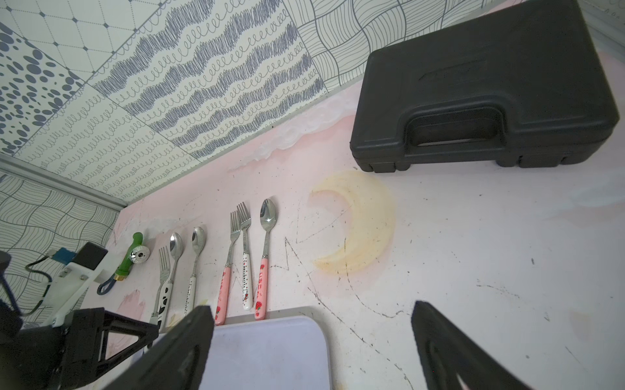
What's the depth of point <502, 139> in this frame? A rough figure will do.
9 in, roughly.
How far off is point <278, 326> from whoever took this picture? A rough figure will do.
Estimated at 12 in.
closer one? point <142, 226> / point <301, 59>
Point <301, 59>, it seems.
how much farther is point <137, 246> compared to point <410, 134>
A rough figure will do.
Depth difference is 9 in.
